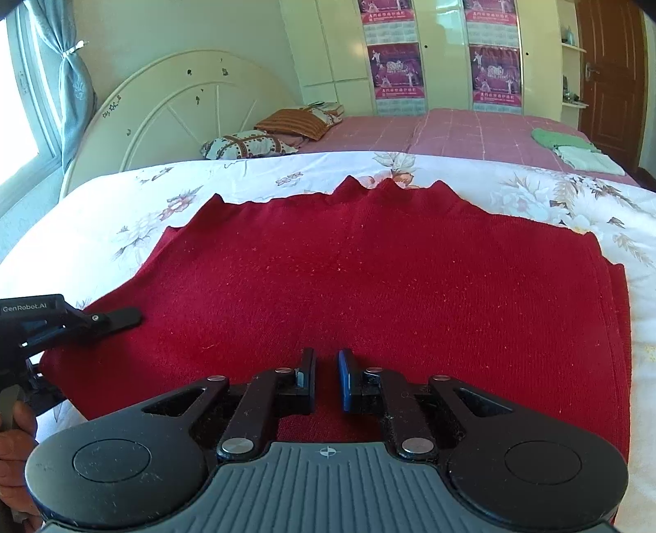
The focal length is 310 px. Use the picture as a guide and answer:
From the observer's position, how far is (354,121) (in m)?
1.667

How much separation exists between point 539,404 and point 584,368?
0.155 ft

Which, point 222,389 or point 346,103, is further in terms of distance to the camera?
point 346,103

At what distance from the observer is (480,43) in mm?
1392

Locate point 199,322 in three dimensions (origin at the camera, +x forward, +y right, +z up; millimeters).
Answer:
(173, -78, -23)

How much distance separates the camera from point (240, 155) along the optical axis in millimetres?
1180

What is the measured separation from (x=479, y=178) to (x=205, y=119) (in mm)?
1439

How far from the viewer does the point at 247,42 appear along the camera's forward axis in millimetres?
1420

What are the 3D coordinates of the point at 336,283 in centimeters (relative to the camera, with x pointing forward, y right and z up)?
(17.2, 0.4, 0.1)

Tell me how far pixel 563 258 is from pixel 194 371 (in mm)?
250

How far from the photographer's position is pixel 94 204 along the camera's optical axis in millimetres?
491

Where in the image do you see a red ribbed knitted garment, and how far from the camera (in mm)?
(369, 279), 172 mm

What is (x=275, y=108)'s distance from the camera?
5.820 feet

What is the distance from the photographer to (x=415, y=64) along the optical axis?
1.688 meters

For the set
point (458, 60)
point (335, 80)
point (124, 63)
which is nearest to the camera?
point (124, 63)

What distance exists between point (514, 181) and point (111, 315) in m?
0.385

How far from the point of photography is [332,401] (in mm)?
124
